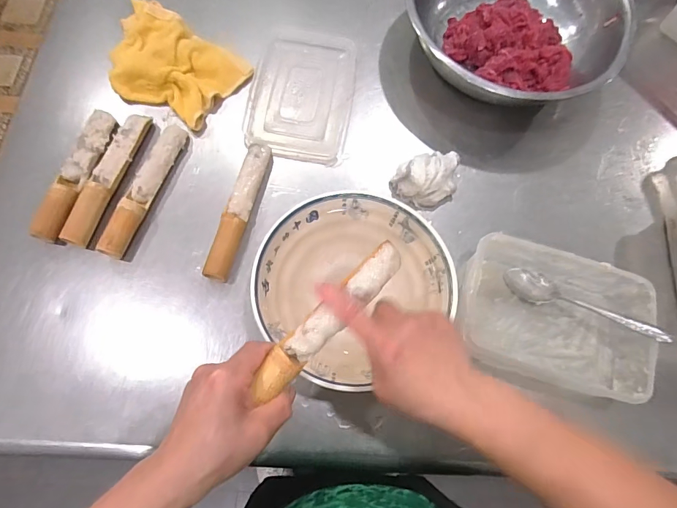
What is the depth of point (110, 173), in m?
0.529
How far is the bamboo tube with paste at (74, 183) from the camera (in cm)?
54.0
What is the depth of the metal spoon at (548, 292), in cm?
49.6
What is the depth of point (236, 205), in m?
0.527
